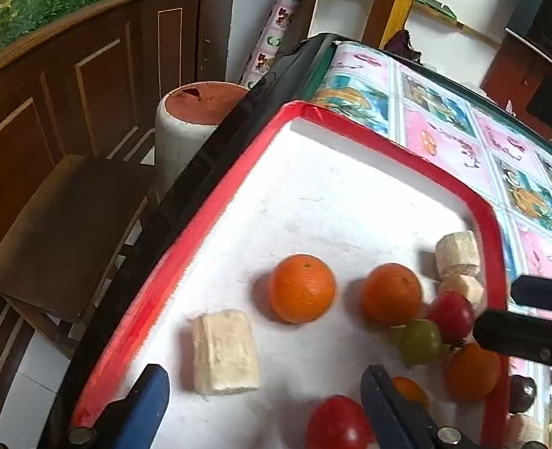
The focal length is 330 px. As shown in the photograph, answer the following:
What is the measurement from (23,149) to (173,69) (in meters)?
0.748

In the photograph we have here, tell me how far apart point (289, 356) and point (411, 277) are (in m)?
0.079

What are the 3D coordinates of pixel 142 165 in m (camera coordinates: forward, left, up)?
(0.646, 0.276, 0.130)

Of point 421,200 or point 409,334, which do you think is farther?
point 421,200

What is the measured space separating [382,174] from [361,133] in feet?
0.129

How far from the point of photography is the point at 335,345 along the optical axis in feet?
0.540

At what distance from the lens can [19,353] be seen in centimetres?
69.9

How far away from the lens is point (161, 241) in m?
0.203

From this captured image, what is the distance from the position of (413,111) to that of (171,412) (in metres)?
0.422

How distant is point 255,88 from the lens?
1.243 feet

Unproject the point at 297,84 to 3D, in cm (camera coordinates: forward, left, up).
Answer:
(38.0, -2.6, 17.2)

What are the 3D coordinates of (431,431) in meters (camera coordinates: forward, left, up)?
(0.067, -0.042, -0.052)

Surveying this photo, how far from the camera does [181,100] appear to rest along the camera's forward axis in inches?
28.88

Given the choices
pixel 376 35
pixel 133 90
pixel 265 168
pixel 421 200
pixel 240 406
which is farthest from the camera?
pixel 376 35

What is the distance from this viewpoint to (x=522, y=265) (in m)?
0.254

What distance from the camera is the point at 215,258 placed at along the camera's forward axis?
0.182m

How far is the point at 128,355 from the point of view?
0.123 m

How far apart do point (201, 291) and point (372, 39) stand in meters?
1.478

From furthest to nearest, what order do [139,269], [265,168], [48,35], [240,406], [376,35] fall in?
[376,35]
[48,35]
[265,168]
[139,269]
[240,406]

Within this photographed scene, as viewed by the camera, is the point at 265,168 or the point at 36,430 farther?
the point at 36,430

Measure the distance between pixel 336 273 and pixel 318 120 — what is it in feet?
0.448

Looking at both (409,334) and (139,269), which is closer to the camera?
(409,334)

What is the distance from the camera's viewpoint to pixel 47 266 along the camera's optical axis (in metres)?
0.464
